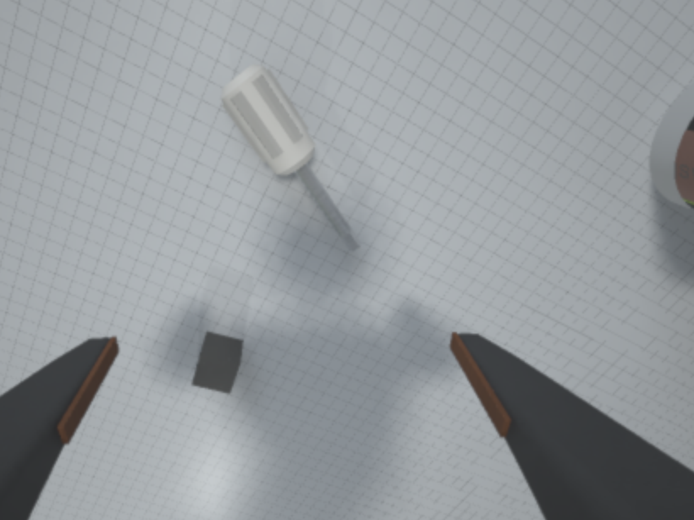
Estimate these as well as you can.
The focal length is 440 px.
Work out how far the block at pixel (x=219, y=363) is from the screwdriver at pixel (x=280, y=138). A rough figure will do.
About 119 mm, straight-line.
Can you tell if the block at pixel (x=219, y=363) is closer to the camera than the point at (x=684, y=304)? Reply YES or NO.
YES
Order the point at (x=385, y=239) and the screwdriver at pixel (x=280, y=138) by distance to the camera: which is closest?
The screwdriver at pixel (x=280, y=138), I think.
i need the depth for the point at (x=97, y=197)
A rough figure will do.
I'd say 199 mm.
